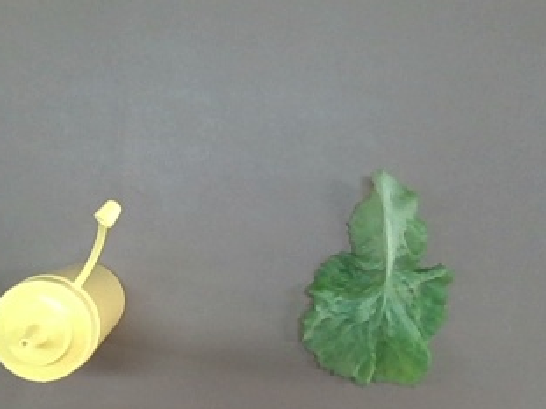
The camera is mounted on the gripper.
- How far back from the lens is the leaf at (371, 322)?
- 55.0 cm
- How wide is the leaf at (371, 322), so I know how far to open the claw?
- 10.6 cm
